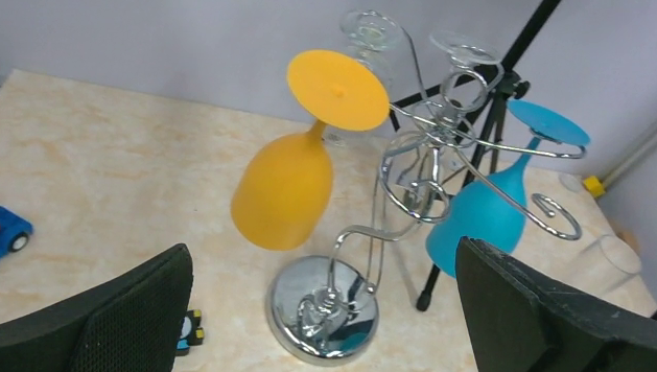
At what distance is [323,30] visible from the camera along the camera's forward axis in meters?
0.697

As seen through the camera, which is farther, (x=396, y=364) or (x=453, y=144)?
(x=396, y=364)

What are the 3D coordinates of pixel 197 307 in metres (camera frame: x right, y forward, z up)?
(-0.155, 0.533, -0.144)

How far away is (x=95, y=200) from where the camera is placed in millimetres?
587

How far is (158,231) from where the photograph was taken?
58.4 cm

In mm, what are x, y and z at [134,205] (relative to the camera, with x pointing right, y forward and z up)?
(-258, 598, -26)

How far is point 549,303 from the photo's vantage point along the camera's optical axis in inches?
3.64

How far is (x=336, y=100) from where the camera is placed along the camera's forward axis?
0.304 metres

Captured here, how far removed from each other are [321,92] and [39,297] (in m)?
0.404

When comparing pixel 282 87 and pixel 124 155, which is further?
pixel 282 87

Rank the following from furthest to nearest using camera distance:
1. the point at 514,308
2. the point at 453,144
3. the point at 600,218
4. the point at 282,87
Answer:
the point at 600,218, the point at 282,87, the point at 453,144, the point at 514,308

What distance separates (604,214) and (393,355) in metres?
0.707

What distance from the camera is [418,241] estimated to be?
2.341 ft

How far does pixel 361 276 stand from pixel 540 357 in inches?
20.77

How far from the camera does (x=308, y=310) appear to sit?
1.804 ft

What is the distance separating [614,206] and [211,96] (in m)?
0.880

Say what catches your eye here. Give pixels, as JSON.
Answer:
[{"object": "orange wine glass", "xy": [282, 187]}, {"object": "blue wine glass", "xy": [484, 225]}, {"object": "small block", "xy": [185, 329]}]

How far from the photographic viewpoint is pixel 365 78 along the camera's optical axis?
32.4 cm
